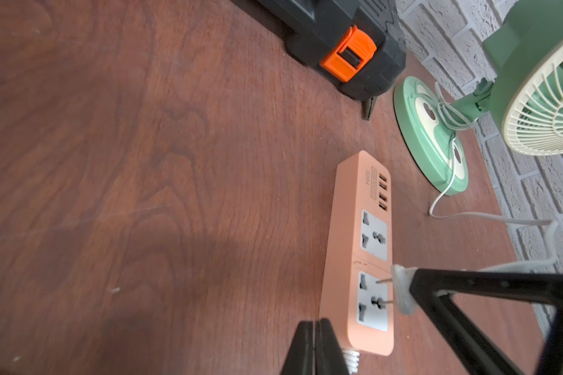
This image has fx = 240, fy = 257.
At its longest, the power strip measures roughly 5.6 inches.
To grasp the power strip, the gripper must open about 2.1 inches.
